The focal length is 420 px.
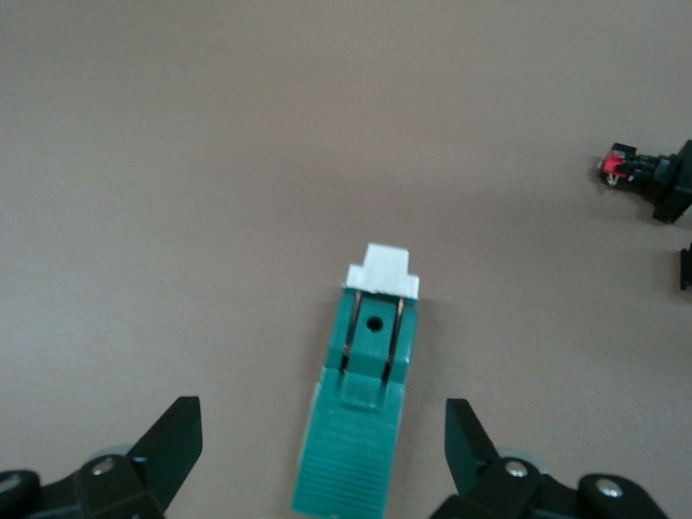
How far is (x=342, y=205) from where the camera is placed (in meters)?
0.295

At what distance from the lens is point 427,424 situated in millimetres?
234

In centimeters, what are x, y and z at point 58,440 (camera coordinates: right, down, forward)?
(-15.6, 9.5, 22.3)

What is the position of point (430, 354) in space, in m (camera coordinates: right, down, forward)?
(0.049, 0.054, 0.251)

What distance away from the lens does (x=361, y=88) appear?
344mm

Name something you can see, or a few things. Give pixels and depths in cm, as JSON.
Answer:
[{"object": "load switch", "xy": [366, 411], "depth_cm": 20.6}]

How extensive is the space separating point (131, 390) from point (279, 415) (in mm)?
85

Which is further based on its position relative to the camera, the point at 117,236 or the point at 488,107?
the point at 488,107

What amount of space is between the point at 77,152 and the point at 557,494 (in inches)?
13.85

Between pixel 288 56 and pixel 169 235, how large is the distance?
18.9 centimetres

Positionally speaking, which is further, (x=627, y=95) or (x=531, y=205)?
(x=627, y=95)

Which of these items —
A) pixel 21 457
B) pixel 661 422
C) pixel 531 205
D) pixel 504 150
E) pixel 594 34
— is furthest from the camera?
pixel 594 34

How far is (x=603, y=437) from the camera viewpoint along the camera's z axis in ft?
0.769

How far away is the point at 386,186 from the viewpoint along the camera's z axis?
0.303m

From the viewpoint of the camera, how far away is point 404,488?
21.9cm

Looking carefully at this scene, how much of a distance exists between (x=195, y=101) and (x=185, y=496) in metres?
0.279

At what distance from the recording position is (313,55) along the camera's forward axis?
0.359 meters

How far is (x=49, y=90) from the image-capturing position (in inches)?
13.02
